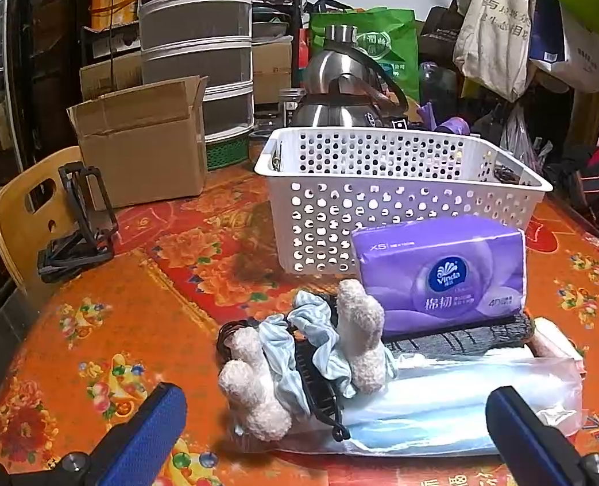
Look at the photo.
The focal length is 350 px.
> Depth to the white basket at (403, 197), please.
30.7cm
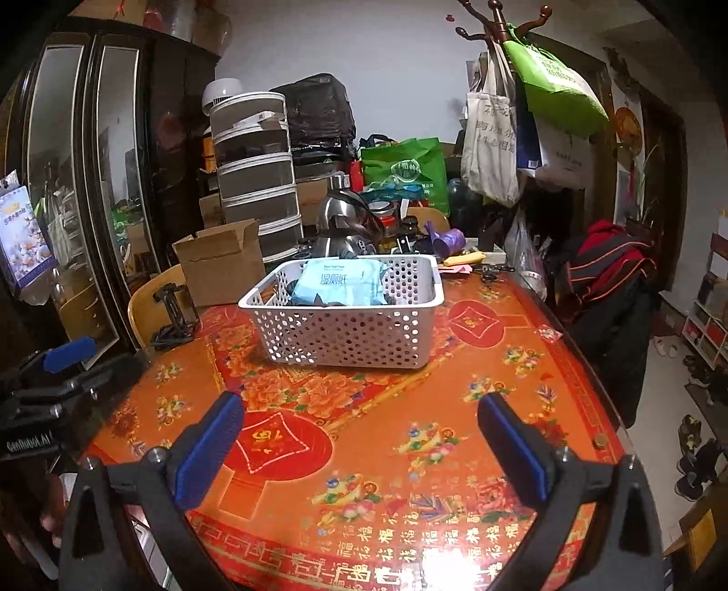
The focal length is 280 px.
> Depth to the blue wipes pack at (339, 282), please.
43.1cm
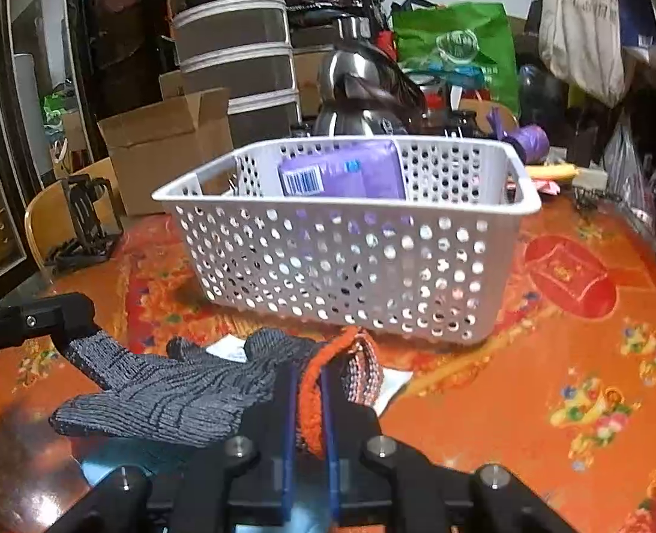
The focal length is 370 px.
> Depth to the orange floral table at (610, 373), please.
22.2cm
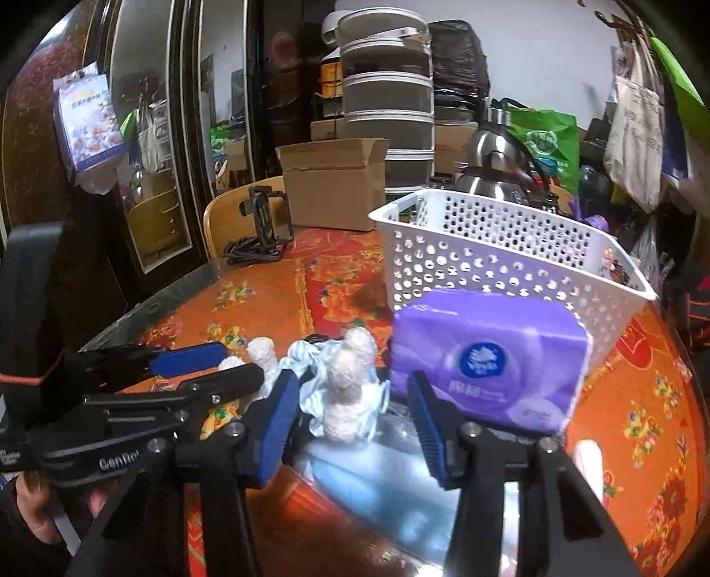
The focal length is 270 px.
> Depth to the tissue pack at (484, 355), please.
13.6cm
